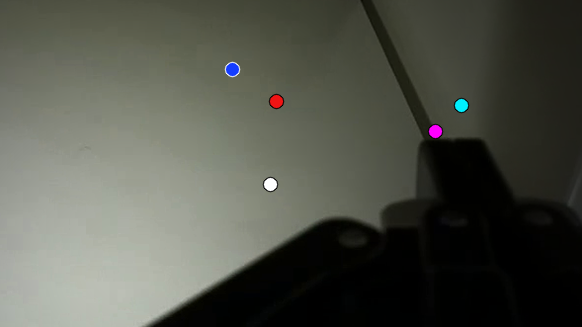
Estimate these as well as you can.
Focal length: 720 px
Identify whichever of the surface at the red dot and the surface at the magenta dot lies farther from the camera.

The surface at the magenta dot, by depth.

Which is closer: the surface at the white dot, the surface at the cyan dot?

Pretty sure it's the surface at the white dot.

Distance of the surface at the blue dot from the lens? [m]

It's about 1.027 meters away.

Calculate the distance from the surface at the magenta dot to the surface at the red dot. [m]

Close to 0.306 meters.

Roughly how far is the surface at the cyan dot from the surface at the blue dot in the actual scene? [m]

I'd say 0.370 meters.

